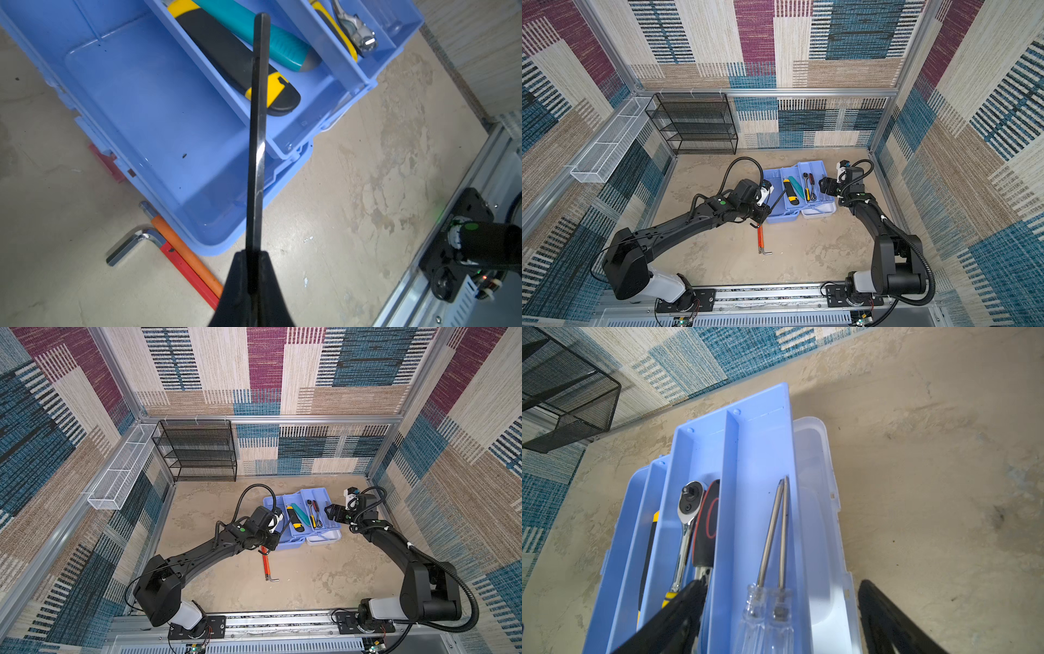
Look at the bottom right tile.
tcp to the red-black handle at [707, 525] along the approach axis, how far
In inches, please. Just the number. 2.0
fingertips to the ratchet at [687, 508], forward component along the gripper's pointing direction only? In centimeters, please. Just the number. 7.0
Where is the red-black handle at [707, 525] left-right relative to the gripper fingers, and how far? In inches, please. left: 2.1
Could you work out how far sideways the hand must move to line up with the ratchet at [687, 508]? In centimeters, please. left: 7.6
